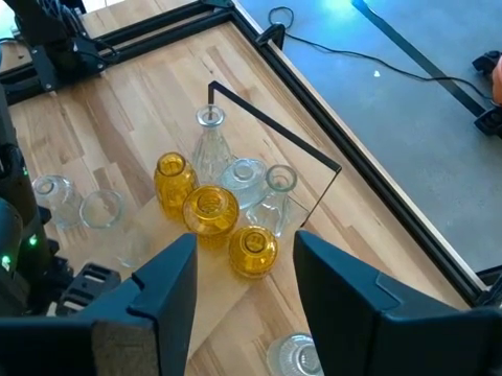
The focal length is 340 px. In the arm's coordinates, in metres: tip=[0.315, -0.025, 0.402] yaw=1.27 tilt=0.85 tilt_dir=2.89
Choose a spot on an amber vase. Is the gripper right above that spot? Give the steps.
Amber vase: at (211, 204)
Spot straight below the gripper: (236, 340)
Offset right in the picture ≈ -0.029 m
Offset up in the picture ≈ 0.144 m
Picture right, in the arm's axes = (cos(yaw), sin(yaw)) = (cos(1.27), sin(1.27)) = (0.296, 0.955)
Picture up, in the arm's axes = (-sin(yaw), cos(yaw)) = (-0.955, 0.296)
Move = offset right × picture right + offset up × picture up = -0.029 × (0.296, 0.955) + 0.144 × (-0.955, 0.296) = (-0.146, 0.015) m
New position = tip + move = (0.315, -0.025) + (-0.146, 0.015) = (0.169, -0.010) m
Distance to move = √((-0.146)² + 0.015²) = 0.147 m
Lined up (within 0.02 m)? 0.147 ≥ 0.02, so no
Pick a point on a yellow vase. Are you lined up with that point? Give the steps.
Yellow vase: at (177, 182)
Spot straight below the gripper: (236, 340)
Offset right in the picture ≈ -0.073 m
Offset up in the picture ≈ 0.174 m
Picture right, in the arm's axes = (cos(yaw), sin(yaw)) = (cos(1.27), sin(1.27)) = (0.296, 0.955)
Picture up, in the arm's axes = (-sin(yaw), cos(yaw)) = (-0.955, 0.296)
Move = offset right × picture right + offset up × picture up = -0.073 × (0.296, 0.955) + 0.174 × (-0.955, 0.296) = (-0.188, -0.018) m
New position = tip + move = (0.315, -0.025) + (-0.188, -0.018) = (0.127, -0.043) m
Distance to move = √((-0.188)² + (-0.018)²) = 0.189 m
Lined up (within 0.02 m)? 0.189 ≥ 0.02, so no
